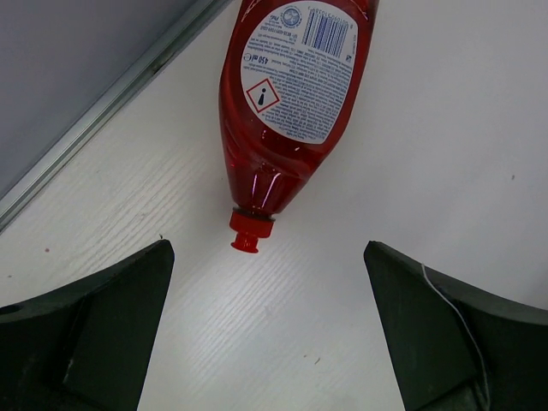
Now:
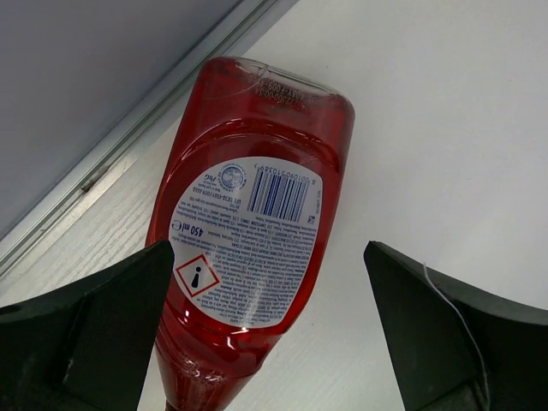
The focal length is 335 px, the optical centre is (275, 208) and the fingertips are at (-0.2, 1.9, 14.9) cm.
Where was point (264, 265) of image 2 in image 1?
[313, 89]
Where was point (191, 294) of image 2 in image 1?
[257, 111]
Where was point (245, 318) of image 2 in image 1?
[297, 132]
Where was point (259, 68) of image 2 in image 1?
out of view
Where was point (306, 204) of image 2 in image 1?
[345, 44]
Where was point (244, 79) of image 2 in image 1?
out of view
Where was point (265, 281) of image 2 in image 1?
[313, 103]
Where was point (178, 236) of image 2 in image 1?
[248, 65]
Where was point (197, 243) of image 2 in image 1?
[263, 69]
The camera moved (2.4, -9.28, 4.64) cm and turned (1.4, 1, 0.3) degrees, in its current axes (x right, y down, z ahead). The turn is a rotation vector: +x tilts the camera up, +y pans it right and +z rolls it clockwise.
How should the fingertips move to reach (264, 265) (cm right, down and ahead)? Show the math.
Match in image 1: (313, 89)
Lens distortion: small
Corrected for the turn = (313, 89) rotated by (-1.4, -1, -0.3) degrees = (306, 98)
Shift in y = 98 − 265 = -167 px
Pixels from centre = 98 − 208 = -110 px
Depth = (focal length × move down − pixels from centre × move ahead) ÷ shift = (335 × (-9.28) − (-110) × 4.64) ÷ (-167) = (-3108.8 − (-510.4)) ÷ (-167) = -2598.4 ÷ (-167) = 15.6 cm
Right of the camera = (x − centre x) × depth ÷ focal length = (264 − 275) × 15.6 ÷ 335 = -0.5 cm
Down from the camera = (y − centre y) × depth ÷ focal length = (265 − 208) × 15.6 ÷ 335 = 2.7 cm
Offset = (right, down, depth) − fingertips = (-0.5, 2.7, 15.6) − (-0.2, 1.9, 14.9) = (-0.3, 0.8, 0.7) cm
Would closing now pinch that exact spot? yes
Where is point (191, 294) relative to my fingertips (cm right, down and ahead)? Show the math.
Match in image 1: (257, 111)
Lens distortion: small
Corrected for the turn = (257, 111) rotated by (-1.4, -1, -0.3) degrees = (251, 120)
Shift in y = 120 − 294 = -174 px
Pixels from centre = 120 − 208 = -88 px
Depth = (focal length × move down − pixels from centre × move ahead) ÷ shift = (335 × (-9.28) − (-88) × 4.64) ÷ (-174) = (-3108.8 − (-408.32)) ÷ (-174) = -2700.48 ÷ (-174) = 15.5 cm
Right of the camera = (x − centre x) × depth ÷ focal length = (191 − 275) × 15.5 ÷ 335 = -3.9 cm
Down from the camera = (y − centre y) × depth ÷ focal length = (294 − 208) × 15.5 ÷ 335 = 4.0 cm
Offset = (right, down, depth) − fingertips = (-3.9, 4.0, 15.5) − (-0.2, 1.9, 14.9) = (-3.7, 2.1, 0.6) cm
Would closing now pinch that exact spot? no
